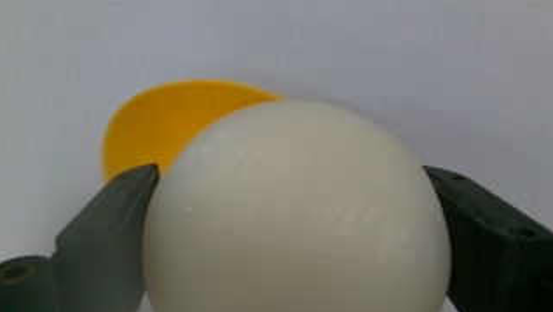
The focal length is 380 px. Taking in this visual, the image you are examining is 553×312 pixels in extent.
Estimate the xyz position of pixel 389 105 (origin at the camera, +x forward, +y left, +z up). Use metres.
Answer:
(0.200, -0.058, 0.026)

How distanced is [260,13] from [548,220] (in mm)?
181

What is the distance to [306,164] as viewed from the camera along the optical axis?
2.95 inches

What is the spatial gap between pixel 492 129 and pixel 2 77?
0.912 feet

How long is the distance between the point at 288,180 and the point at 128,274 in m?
0.04

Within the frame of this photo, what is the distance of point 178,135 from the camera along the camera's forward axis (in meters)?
0.16

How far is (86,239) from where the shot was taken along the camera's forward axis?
0.06m

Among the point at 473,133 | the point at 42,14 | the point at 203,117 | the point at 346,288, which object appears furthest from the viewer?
the point at 42,14

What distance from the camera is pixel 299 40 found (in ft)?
0.71

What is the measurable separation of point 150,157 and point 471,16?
0.19 metres

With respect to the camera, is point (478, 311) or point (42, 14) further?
point (42, 14)

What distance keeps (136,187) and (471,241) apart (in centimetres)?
7.1

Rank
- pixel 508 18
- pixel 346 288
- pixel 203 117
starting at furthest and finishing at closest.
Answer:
pixel 508 18, pixel 203 117, pixel 346 288

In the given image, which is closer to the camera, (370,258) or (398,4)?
(370,258)

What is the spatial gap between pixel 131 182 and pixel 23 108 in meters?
0.18

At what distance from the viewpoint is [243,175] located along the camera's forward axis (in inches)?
2.91

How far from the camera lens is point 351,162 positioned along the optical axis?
0.08 meters

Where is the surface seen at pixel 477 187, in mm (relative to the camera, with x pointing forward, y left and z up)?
(87, -45, -7)

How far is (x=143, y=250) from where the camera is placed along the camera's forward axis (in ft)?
0.26

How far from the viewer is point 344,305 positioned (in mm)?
69

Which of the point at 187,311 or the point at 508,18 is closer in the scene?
the point at 187,311

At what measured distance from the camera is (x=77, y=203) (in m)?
0.19

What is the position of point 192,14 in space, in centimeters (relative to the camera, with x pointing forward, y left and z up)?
(22.9, 5.1, 8.6)
